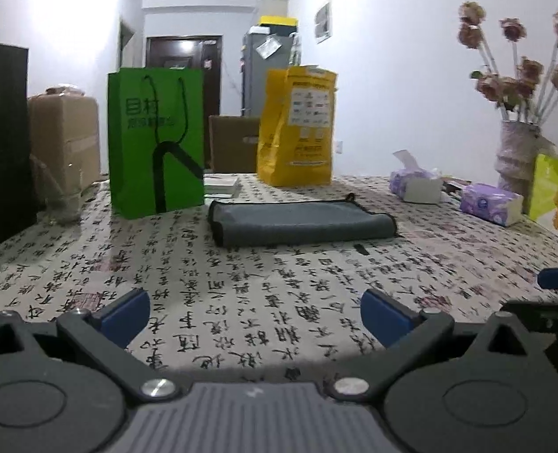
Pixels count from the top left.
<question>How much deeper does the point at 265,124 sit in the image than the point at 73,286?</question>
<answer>21.0 inches</answer>
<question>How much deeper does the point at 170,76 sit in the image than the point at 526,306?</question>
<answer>14.8 inches</answer>
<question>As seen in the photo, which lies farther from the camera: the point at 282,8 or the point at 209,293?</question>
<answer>the point at 282,8</answer>
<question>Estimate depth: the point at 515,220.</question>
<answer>24.5 inches</answer>
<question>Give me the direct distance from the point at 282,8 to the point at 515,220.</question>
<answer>153.7 inches</answer>
